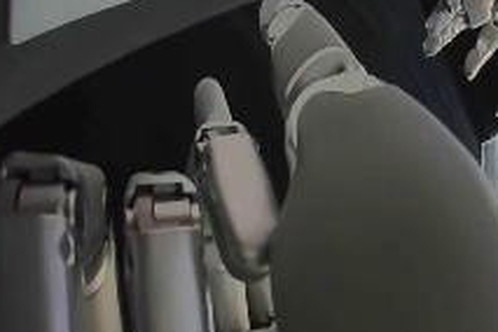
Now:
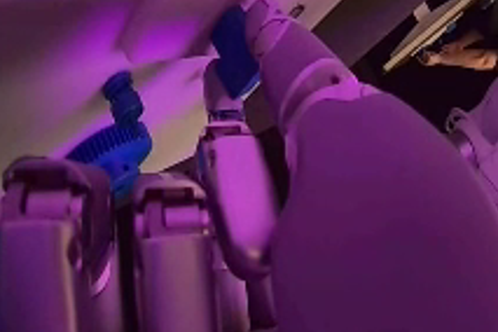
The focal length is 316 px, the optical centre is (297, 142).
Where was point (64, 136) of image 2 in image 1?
out of view
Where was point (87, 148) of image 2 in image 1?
out of view
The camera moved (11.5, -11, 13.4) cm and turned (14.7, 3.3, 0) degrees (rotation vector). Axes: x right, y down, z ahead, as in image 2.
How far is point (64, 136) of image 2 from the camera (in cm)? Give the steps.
In image 1: out of view, so can't triangulate
Estimated depth ≈ 12.5 cm
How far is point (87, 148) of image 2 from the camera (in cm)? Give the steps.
In image 1: out of view, so can't triangulate
Estimated depth ≈ 14.3 cm
